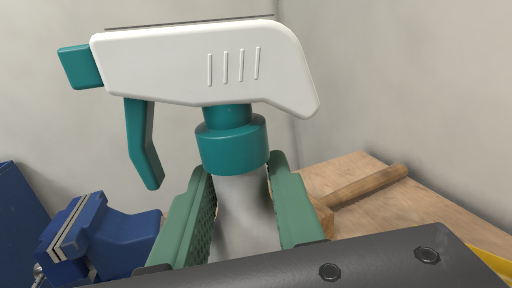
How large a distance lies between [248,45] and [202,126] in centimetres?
4.2

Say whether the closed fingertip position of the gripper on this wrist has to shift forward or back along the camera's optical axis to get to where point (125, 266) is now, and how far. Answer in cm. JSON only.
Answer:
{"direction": "forward", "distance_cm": 26.4}

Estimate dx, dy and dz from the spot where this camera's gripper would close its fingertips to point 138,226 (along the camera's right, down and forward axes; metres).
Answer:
(-0.192, 0.125, 0.284)

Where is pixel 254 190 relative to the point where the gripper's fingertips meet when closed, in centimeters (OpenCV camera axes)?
(0.8, 0.5, -3.3)

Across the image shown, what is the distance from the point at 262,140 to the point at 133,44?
6.1cm

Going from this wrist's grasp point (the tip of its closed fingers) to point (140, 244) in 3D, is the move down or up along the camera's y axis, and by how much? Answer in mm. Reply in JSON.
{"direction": "down", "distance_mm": 145}

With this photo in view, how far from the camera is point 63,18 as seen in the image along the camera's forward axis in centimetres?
81.2

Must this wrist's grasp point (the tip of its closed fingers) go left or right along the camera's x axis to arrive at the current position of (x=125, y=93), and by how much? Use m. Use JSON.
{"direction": "left", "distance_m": 0.041}

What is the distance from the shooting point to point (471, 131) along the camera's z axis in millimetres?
399

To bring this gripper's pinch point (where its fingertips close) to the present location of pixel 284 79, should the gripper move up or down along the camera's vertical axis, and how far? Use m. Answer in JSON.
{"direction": "up", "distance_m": 0.042}

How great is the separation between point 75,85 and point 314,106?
0.309ft

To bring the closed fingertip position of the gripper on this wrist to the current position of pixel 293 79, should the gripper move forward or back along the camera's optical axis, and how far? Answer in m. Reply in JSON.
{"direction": "back", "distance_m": 0.052}

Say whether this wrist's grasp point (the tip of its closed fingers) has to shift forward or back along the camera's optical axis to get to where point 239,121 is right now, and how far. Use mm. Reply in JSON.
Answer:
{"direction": "back", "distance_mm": 45}

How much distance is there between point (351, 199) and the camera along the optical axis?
19.92 inches

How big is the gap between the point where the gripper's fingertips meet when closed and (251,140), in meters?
0.049

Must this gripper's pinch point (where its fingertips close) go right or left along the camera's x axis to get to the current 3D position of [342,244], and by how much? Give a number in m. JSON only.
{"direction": "right", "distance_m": 0.029}

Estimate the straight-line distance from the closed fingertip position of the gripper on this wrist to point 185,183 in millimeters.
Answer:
1027

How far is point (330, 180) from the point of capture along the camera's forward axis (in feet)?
1.896

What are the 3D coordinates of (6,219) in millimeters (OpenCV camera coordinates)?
(-784, 237, 800)

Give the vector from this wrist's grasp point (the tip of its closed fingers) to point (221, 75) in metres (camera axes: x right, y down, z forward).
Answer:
(-0.005, -0.043, -0.055)
